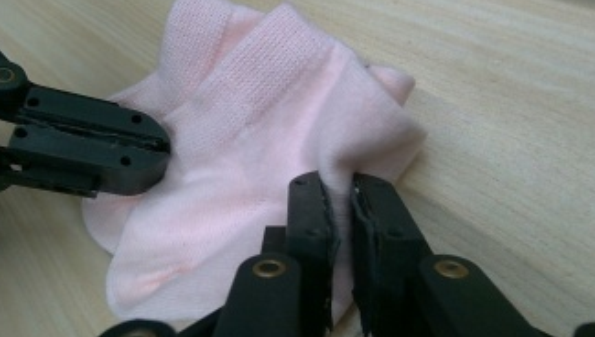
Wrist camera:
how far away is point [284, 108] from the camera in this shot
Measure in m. Around 0.100 m.
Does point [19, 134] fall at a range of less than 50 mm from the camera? no
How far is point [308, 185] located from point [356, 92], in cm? Approximately 2.3 cm.
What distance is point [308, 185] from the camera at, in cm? Estimated at 8.7 cm.
